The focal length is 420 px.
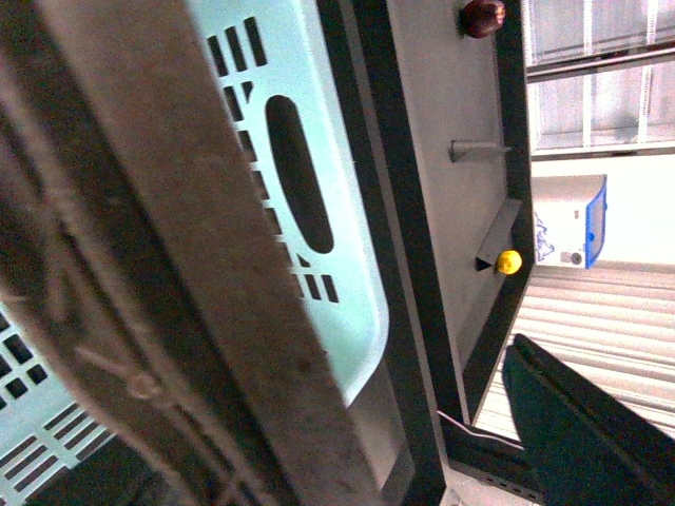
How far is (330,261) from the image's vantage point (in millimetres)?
299

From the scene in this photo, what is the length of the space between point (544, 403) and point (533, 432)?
0.010 m

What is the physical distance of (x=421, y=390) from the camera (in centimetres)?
74.1

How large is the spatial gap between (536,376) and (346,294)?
0.228 meters

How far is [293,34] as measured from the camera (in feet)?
0.730

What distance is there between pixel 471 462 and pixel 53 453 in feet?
2.510

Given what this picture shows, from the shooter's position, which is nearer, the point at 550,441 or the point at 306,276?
the point at 550,441

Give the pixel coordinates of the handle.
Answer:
(482, 152)

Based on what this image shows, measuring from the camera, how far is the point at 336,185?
256 millimetres

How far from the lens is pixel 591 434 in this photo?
7.0cm

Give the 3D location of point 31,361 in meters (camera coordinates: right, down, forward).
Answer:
(-0.213, 0.072, 0.291)

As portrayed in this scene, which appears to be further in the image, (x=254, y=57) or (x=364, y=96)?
(x=364, y=96)

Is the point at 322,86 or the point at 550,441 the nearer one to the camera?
the point at 550,441

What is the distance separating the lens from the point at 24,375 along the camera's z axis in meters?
0.289

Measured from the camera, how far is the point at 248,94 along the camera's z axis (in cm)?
25.5

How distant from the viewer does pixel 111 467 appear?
0.061m

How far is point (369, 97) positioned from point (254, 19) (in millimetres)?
320

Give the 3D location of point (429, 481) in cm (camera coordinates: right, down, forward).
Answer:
(19.2, 46.1, 86.3)
